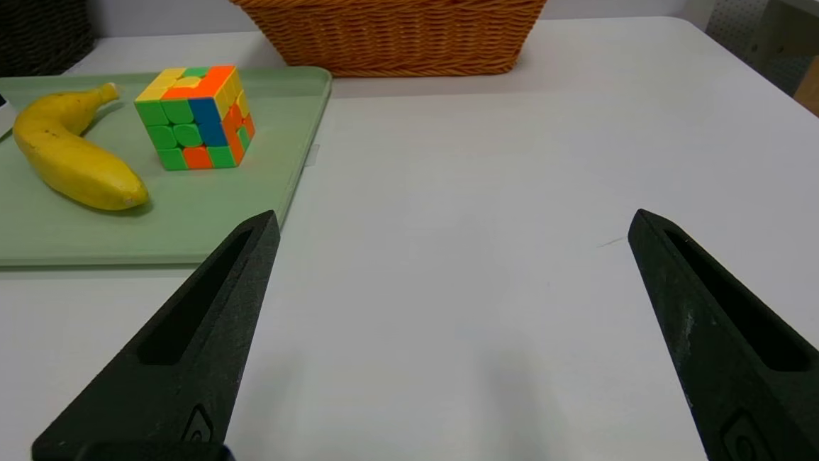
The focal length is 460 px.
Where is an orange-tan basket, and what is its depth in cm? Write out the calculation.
Location: (363, 31)
Edges: (262, 31), (529, 31)
Apparent span = 529 − 262 = 267 px
Physical span ≈ 24.1 cm
Distance from the camera = focal length × physical span ÷ apparent span = 460 × 24.1 ÷ 267 = 41.5 cm
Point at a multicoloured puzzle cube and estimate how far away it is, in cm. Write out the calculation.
Location: (190, 104)
Edges: (143, 121), (250, 115)
Apparent span = √((250 − 143)² + (121 − 115)²) = 107 px
Physical span ≈ 7.4 cm
Distance from the camera = focal length × physical span ÷ apparent span = 460 × 7.4 ÷ 107 = 31.8 cm
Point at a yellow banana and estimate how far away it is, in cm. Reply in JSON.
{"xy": [76, 166], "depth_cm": 28.8}
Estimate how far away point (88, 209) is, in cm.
30.6
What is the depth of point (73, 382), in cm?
21.0
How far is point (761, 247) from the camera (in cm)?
25.7
